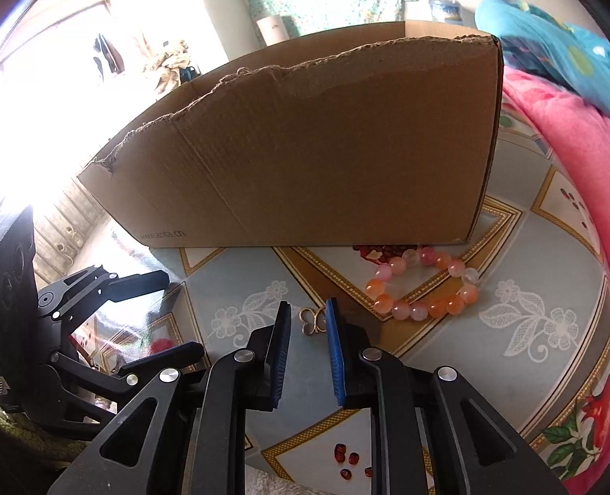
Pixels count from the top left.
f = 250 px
Input: Depth of the surface at (x=378, y=345) from the viewer in inches?
Output: 4.4
Input: Depth of the surface at (x=414, y=392) from the viewer in inches?
Output: 2.4
Input: Depth of the surface at (x=106, y=260) from the viewer in inches?
Output: 9.9
Input: Depth of the surface at (x=303, y=98) from the viewer in inches?
Output: 3.2
